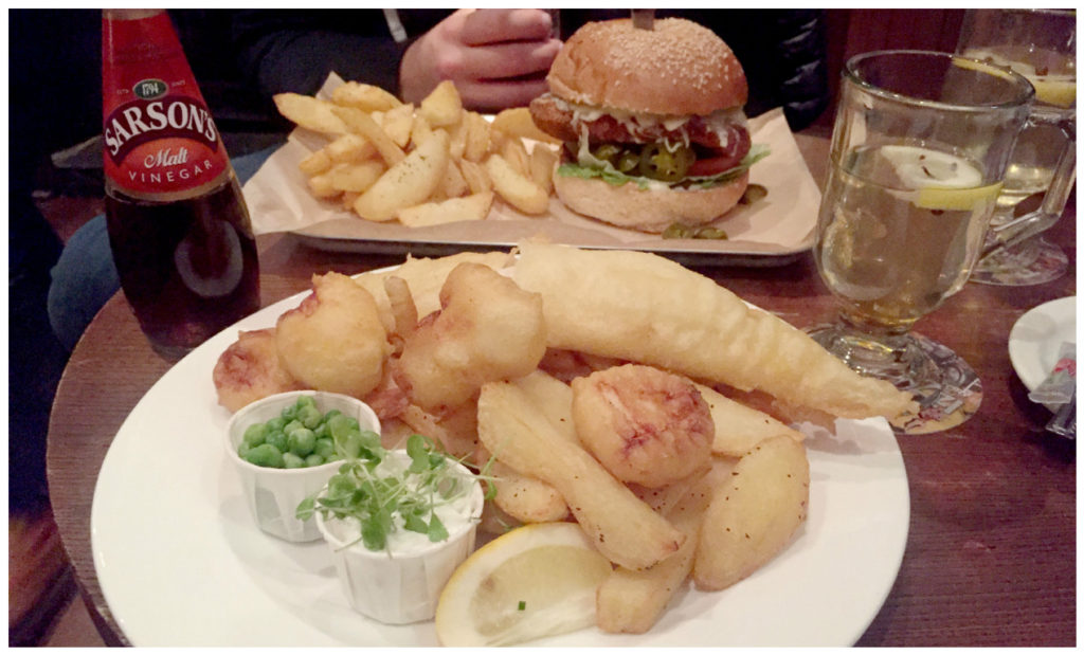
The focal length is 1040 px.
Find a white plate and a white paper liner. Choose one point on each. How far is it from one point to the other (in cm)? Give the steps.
White plate: at (300, 600), depth ≈ 35.1 cm
White paper liner: at (560, 225), depth ≈ 61.9 cm
Offset in the image plane ≈ 17.9 cm
Depth offset = 61.9 − 35.1 = 26.8 cm
Straight-line distance = √(offset in the image plane² + depth offset²) = √(17.9² + 26.8²) = 32.2 cm
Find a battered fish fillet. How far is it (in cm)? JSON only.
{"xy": [691, 328], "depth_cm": 38.5}
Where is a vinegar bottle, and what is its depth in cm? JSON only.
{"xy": [170, 188], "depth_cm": 44.4}
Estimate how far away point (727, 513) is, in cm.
34.5
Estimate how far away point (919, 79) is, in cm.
48.9
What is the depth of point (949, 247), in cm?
45.1
